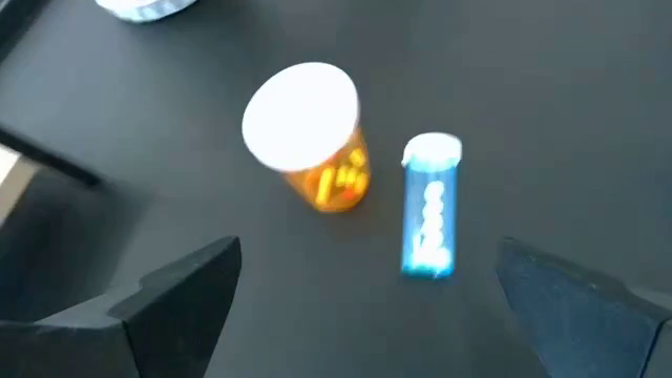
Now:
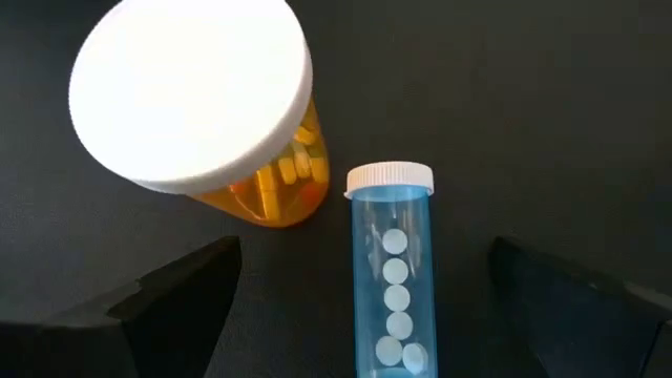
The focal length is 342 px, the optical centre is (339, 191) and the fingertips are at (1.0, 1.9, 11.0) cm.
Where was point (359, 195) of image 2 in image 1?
[412, 168]
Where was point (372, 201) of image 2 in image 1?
[419, 171]
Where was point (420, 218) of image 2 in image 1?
[450, 184]
